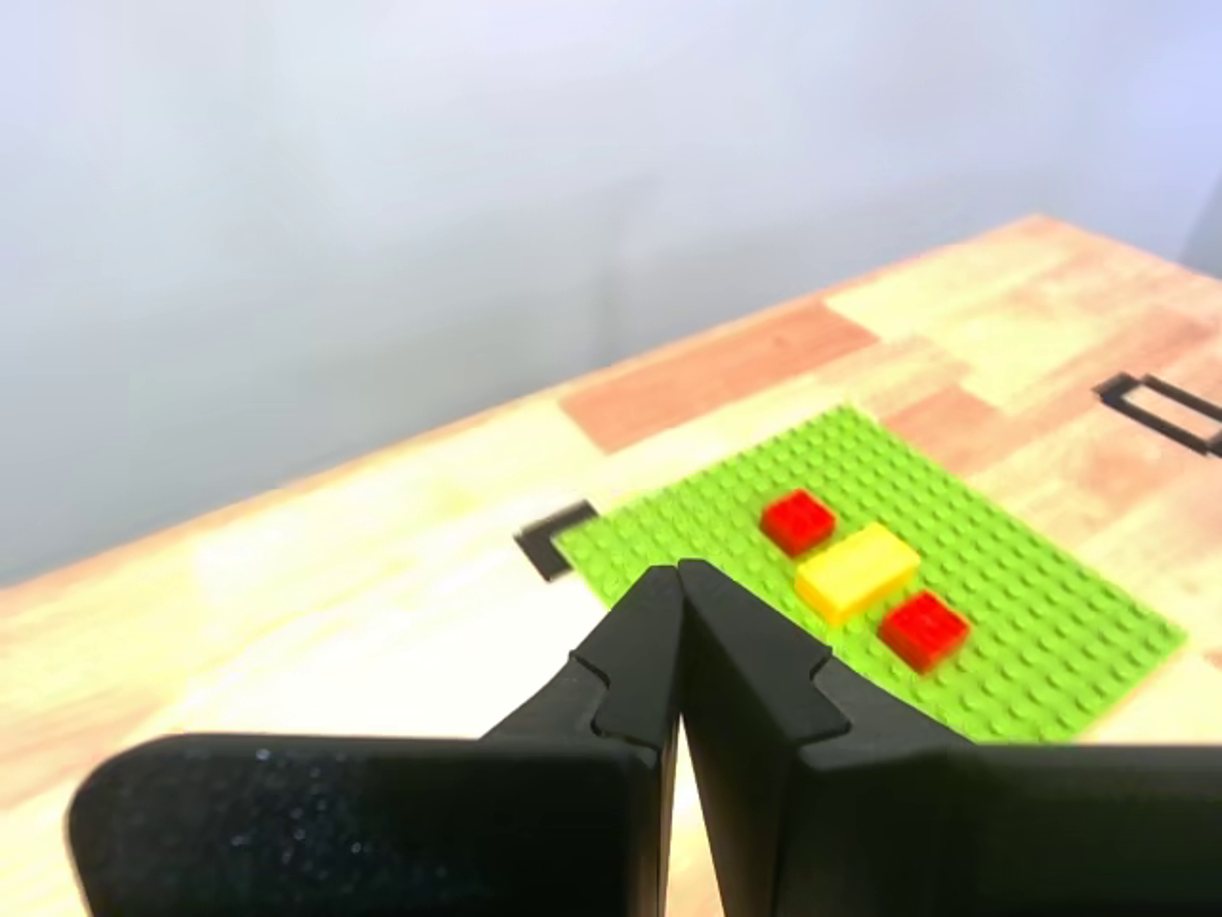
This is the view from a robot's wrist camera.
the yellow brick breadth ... 4.1 cm
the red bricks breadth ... 3.7 cm
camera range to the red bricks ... 44.4 cm
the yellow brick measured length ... 6.9 cm
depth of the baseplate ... 44.3 cm
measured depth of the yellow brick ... 41.4 cm
